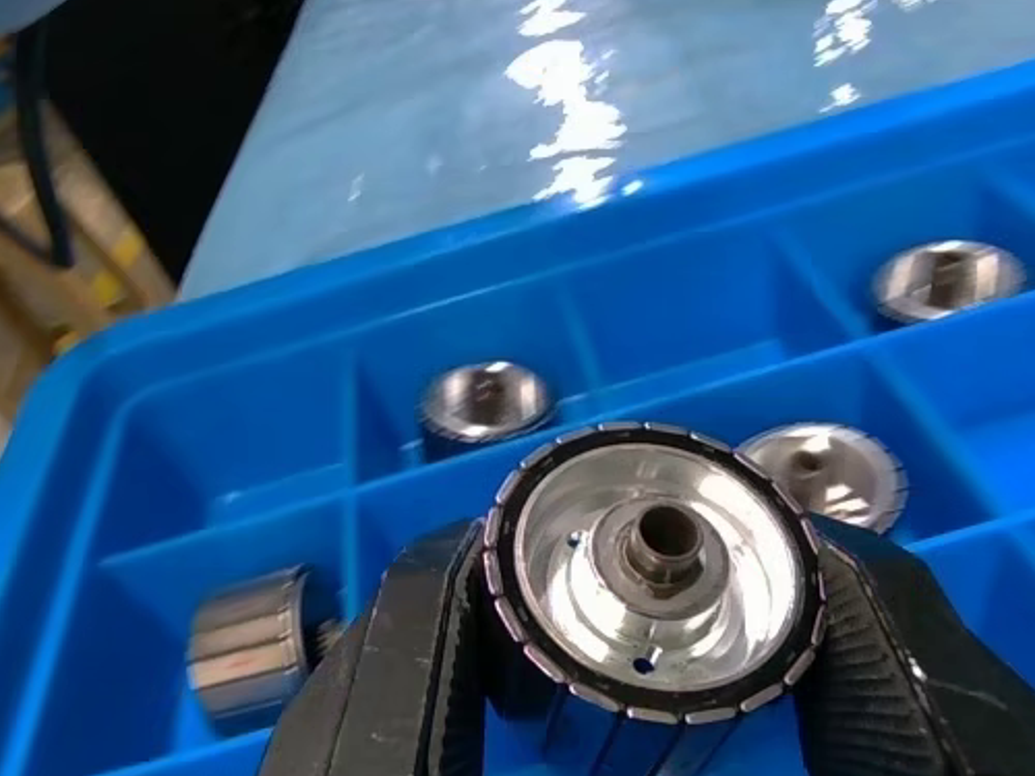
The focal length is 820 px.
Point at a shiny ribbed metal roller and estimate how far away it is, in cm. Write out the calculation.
Location: (655, 588)
Edges: (492, 610), (819, 599)
Size in pixels = √((819 − 492)² + (610 − 599)²) = 327 px
Real size ≈ 3.2 cm
Distance from the camera = focal length × real size ÷ size in pixels = 820 × 3.2 ÷ 327 = 8.0 cm
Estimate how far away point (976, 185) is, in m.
0.180
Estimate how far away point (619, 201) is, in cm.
16.9
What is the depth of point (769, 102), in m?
0.316
